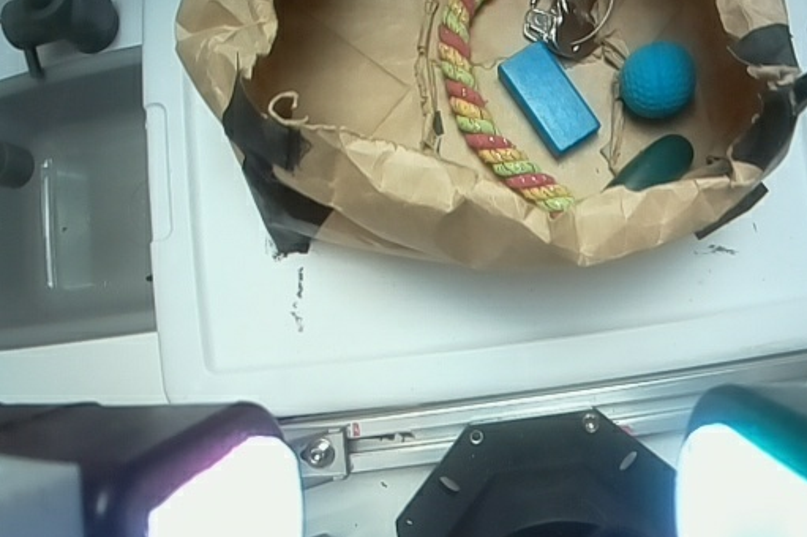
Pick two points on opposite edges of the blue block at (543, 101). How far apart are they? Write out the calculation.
Real span: about 3.2 cm
Endpoints: (524, 115), (571, 82)
Span in pixels = sqrt((571 - 524)^2 + (115 - 82)^2) = 57 px
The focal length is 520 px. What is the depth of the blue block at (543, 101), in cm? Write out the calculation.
Distance from the camera = focal length * real span / span in pixels = 520 * 3.2 / 57 = 29.2 cm
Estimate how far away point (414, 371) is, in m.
0.298
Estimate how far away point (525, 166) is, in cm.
29.5
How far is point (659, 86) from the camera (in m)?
0.275
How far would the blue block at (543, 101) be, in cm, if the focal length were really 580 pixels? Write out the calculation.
Distance from the camera = focal length * real span / span in pixels = 580 * 3.2 / 57 = 32.6 cm
